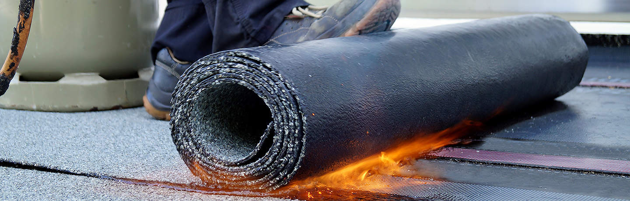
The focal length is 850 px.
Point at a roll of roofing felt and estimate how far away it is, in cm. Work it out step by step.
Location: (359, 94)
Opposite edges: (174, 135), (583, 46)
Size in the image = sqrt((583 - 174)^2 + (135 - 46)^2) = 419 px
True size: about 75.0 cm
Distance from the camera = focal length * true size / size in the image = 850 * 75.0 / 419 = 152.1 cm
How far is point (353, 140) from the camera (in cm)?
144.6
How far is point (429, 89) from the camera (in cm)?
161.7
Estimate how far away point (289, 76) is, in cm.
140.5
